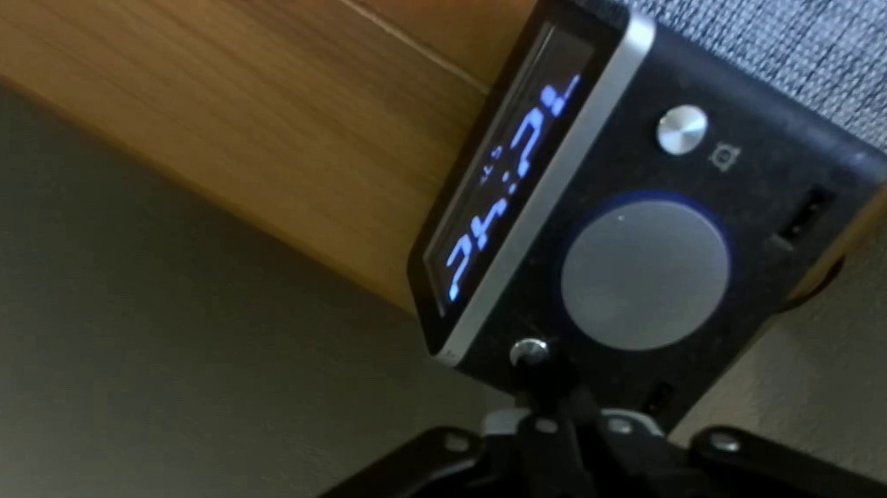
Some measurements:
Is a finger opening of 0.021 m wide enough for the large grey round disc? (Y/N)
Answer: N.
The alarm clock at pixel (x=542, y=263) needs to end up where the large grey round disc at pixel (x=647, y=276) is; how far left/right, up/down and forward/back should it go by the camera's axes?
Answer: Right 0.025 m, down 0.003 m, back 0.003 m.
